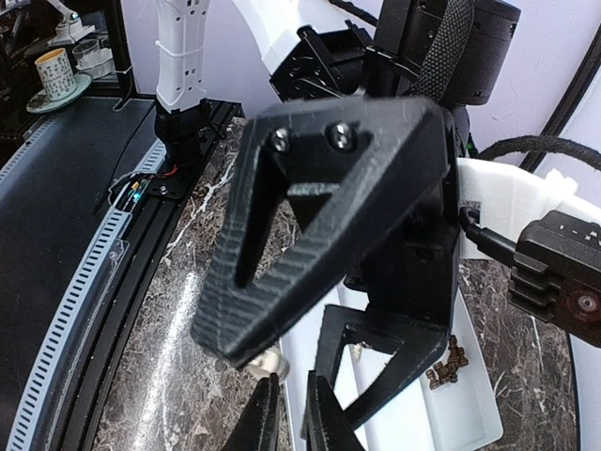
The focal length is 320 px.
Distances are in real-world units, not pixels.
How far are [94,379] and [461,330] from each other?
0.504 m

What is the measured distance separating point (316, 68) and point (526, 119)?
0.681m

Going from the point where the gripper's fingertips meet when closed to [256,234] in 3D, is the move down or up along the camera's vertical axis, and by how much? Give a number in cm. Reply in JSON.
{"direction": "up", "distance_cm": 5.0}

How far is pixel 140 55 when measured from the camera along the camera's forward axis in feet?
2.024

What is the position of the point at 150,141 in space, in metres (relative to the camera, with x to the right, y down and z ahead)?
(-0.285, -0.171, 0.594)

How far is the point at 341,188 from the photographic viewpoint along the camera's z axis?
72mm

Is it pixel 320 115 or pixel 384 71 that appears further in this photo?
pixel 384 71

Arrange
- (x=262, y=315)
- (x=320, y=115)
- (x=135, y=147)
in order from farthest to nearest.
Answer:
1. (x=135, y=147)
2. (x=320, y=115)
3. (x=262, y=315)

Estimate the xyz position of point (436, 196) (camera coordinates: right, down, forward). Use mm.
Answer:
(54, -11, 112)

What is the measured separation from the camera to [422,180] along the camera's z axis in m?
0.075

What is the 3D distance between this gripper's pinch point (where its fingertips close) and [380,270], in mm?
68

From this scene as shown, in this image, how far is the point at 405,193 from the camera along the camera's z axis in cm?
7.3

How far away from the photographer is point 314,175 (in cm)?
9.7

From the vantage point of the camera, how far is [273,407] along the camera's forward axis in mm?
75

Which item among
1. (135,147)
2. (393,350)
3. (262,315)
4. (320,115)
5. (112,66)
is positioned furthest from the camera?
(112,66)

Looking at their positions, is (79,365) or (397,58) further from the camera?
(79,365)

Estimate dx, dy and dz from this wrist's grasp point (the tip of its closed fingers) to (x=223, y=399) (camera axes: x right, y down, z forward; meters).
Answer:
(-0.082, 0.153, 0.244)

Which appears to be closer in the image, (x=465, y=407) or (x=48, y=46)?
(x=465, y=407)

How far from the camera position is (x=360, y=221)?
0.220ft

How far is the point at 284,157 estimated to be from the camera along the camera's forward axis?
9.9cm

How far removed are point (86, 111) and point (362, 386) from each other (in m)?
0.820

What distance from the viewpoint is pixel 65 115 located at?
64.0 centimetres

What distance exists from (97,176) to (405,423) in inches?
25.18

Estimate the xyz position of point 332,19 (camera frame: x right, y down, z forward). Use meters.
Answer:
(0.029, -0.146, 0.194)

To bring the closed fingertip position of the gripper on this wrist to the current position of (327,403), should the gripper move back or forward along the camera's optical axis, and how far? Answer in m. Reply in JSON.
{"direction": "back", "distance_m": 0.017}

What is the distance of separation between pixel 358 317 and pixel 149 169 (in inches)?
20.09
